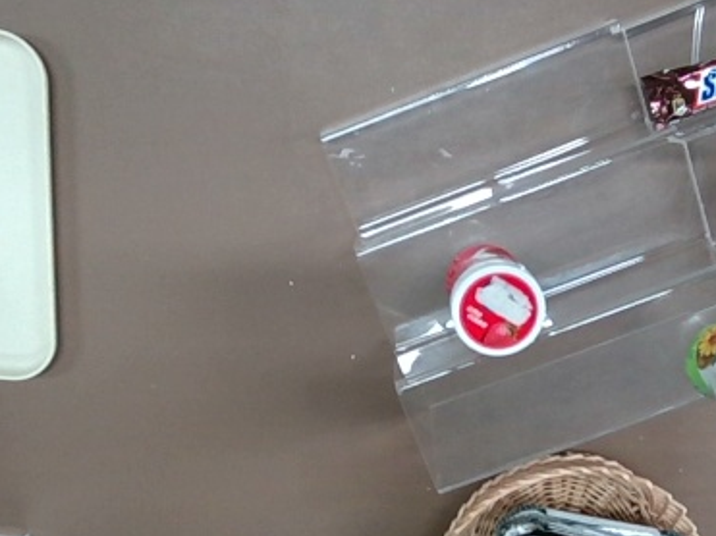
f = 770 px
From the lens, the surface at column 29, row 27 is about 58.1 cm away.
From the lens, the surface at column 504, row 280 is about 40.5 cm away.
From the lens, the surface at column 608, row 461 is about 59.0 cm away.
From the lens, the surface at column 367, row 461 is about 62.4 cm away.
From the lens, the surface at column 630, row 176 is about 55.9 cm away.
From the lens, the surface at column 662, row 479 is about 60.5 cm away.
